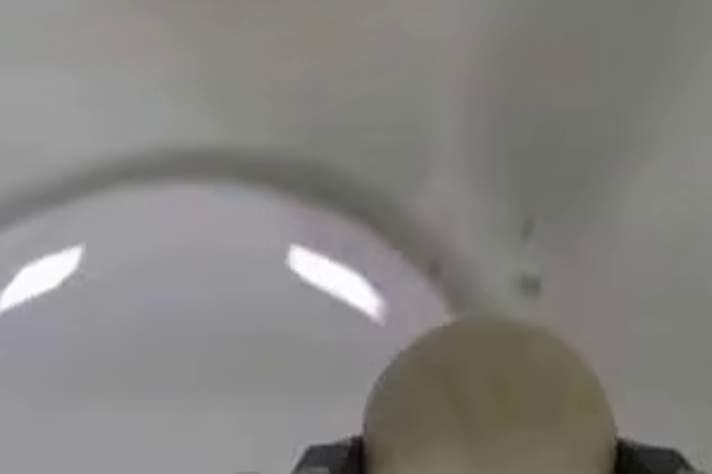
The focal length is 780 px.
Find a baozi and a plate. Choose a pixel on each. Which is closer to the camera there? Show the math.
Baozi: pixel (486, 422), depth ≈ 21.6 cm
Plate: pixel (39, 427), depth ≈ 35.0 cm
Comparison: 21.6 < 35.0
Closer: baozi
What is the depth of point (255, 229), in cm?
36.8
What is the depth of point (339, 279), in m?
0.376
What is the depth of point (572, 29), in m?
0.416
